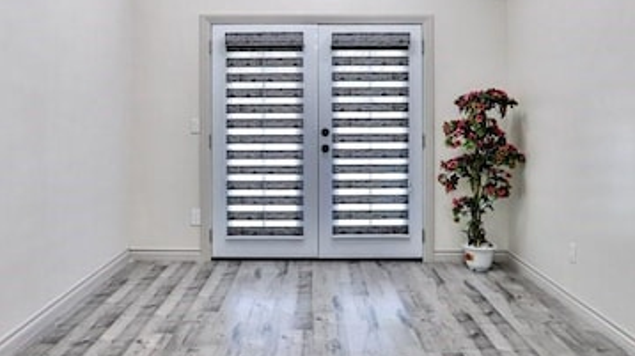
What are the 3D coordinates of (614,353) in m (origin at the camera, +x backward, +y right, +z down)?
(-3.02, 1.56, 0.91)

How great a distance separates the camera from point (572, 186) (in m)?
3.68

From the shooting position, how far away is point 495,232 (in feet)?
16.0

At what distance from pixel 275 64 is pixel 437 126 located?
1.50m

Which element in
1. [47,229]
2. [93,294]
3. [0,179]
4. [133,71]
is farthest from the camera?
[133,71]

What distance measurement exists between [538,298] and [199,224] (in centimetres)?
275

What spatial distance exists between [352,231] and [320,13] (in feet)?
6.30

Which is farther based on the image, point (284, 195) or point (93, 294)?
point (284, 195)

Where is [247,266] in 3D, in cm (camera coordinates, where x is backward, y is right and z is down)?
(-476, -60, 74)

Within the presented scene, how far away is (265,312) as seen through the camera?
3640mm

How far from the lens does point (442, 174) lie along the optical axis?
476 cm

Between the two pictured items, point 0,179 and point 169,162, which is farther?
point 169,162

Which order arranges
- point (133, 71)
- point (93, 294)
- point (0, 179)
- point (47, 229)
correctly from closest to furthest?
point (0, 179), point (47, 229), point (93, 294), point (133, 71)

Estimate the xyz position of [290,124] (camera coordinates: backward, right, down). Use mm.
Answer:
(-4798, -242, -472)

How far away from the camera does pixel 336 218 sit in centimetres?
489

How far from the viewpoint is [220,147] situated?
4.80 m

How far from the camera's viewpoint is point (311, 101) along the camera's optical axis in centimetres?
478

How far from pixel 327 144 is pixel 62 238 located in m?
2.25

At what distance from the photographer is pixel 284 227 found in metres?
4.88

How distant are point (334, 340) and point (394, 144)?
213cm

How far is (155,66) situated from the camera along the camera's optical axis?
473 cm

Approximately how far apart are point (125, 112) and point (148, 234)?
3.57 ft
